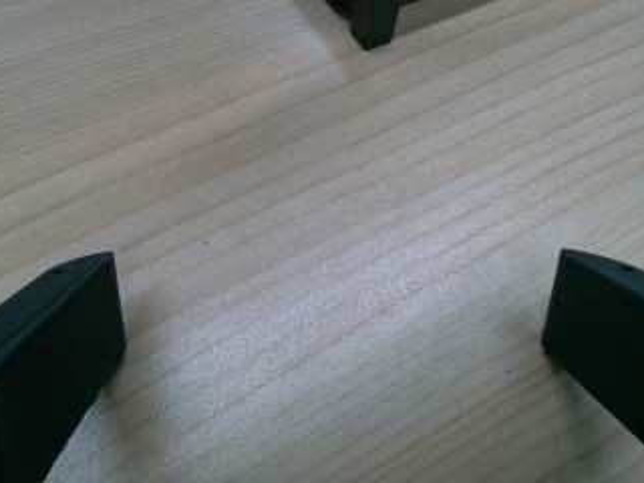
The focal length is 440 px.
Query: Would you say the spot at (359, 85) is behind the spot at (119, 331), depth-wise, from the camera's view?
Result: Yes.
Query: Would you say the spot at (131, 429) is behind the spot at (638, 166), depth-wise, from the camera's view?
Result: No.
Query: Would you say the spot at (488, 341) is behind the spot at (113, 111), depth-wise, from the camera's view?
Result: No.
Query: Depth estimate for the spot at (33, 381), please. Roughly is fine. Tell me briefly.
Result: Roughly 62 millimeters from the viewpoint.
